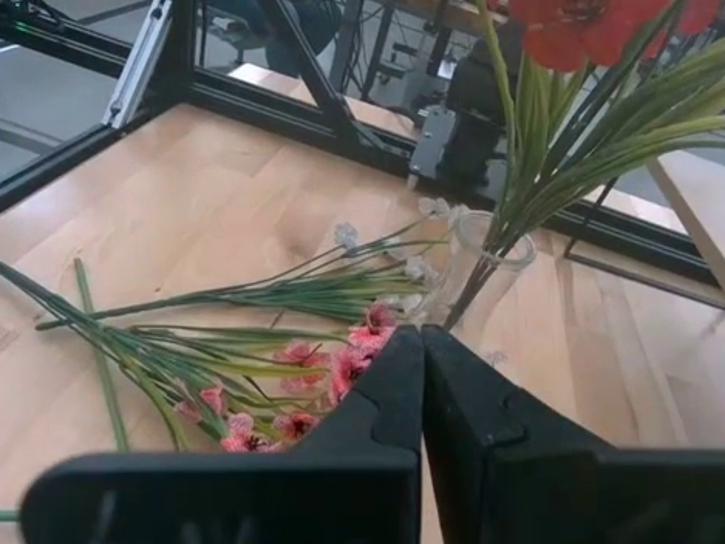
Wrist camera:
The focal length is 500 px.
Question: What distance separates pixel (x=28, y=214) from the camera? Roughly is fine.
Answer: 39 cm

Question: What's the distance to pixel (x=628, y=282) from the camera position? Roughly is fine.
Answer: 54 cm

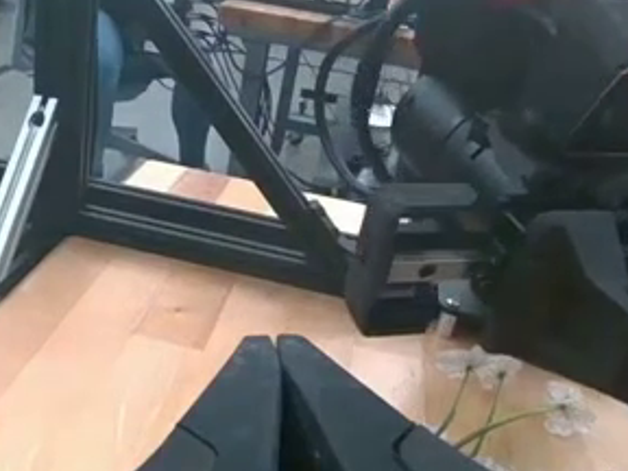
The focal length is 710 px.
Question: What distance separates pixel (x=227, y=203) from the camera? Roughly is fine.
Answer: 61 cm

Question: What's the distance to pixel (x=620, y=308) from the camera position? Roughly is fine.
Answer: 23 cm

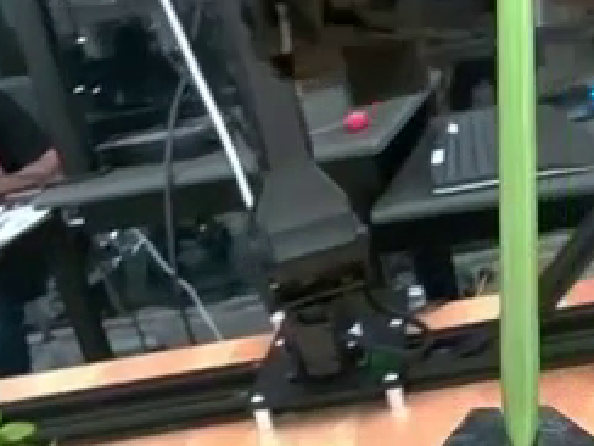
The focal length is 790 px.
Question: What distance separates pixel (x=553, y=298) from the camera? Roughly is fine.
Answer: 59 cm

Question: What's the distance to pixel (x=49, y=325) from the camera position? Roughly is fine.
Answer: 261 cm

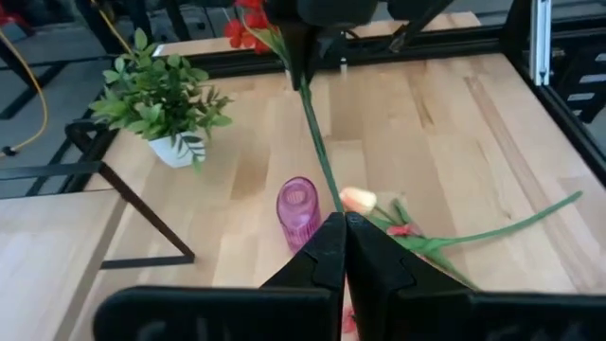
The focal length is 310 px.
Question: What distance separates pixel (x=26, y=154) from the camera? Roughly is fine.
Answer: 185 cm

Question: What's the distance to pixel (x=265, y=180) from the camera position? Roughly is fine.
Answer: 44 cm

